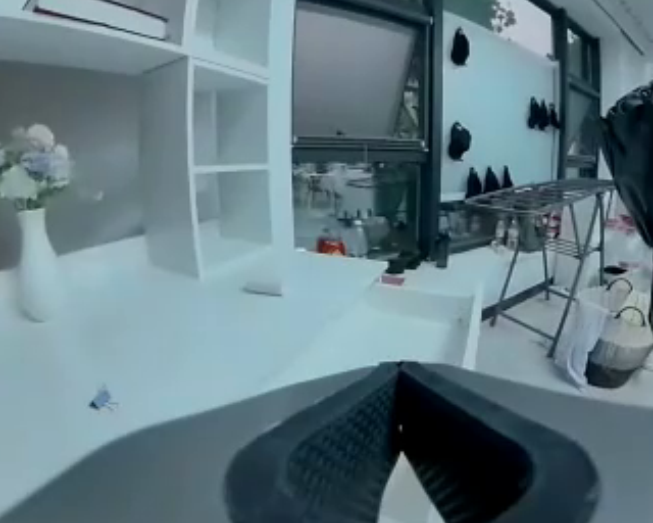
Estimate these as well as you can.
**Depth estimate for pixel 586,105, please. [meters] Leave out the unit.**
2.2

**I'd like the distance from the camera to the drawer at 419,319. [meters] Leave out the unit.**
0.7

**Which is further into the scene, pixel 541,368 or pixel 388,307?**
pixel 541,368

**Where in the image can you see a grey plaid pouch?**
Not found.

